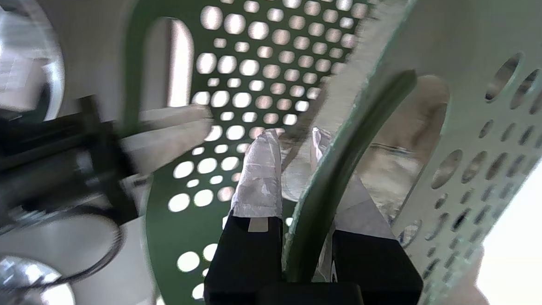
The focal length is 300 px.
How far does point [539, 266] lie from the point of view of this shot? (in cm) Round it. 41 cm
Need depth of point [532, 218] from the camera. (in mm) 405 mm
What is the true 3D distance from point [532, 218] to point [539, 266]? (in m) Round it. 0.07 m
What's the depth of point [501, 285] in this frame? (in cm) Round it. 44 cm
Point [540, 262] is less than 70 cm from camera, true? yep
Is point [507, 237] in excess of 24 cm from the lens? yep
